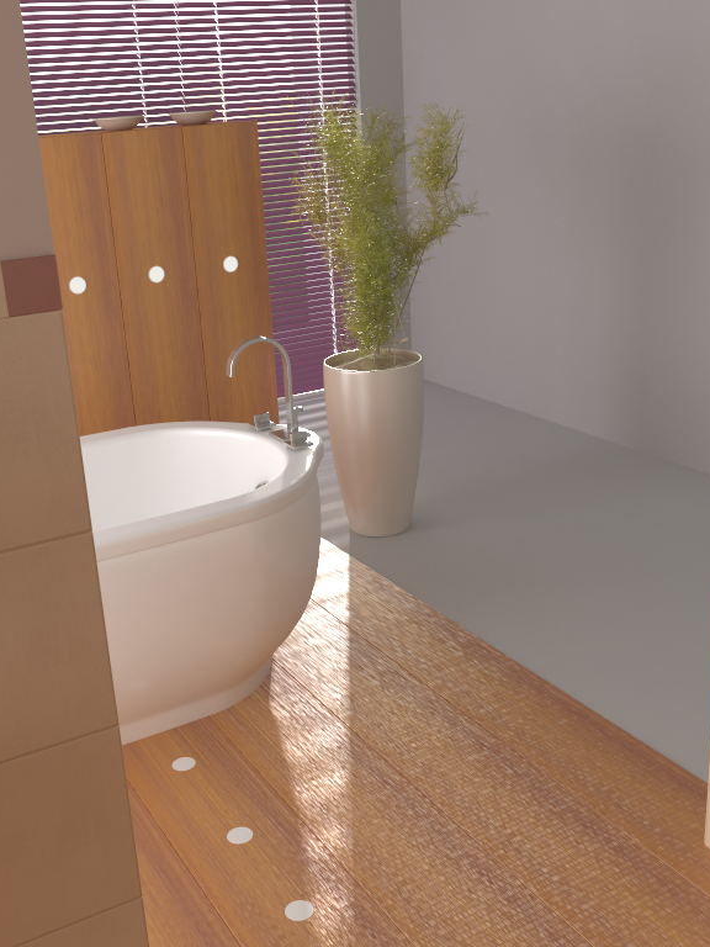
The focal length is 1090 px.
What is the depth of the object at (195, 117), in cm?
379.9
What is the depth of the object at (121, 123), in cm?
368.1
